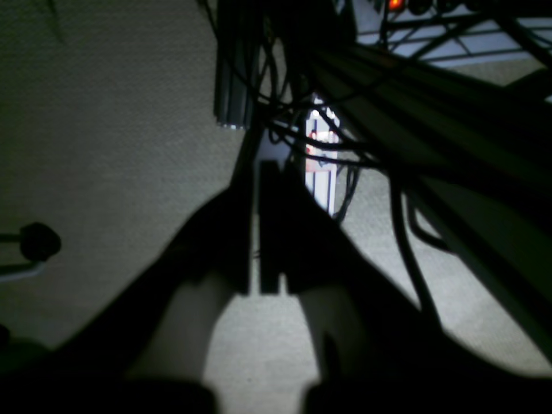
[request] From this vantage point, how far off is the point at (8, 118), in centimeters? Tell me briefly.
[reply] The z-distance from the camera to the point at (8, 118) is 58.6 centimeters.
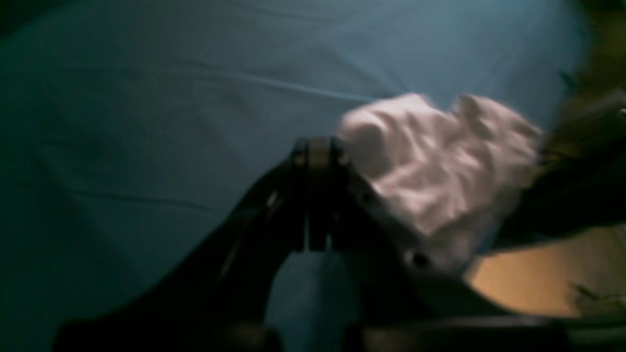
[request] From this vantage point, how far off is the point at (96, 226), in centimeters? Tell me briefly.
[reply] The z-distance from the camera to the point at (96, 226) is 22.3 centimeters.
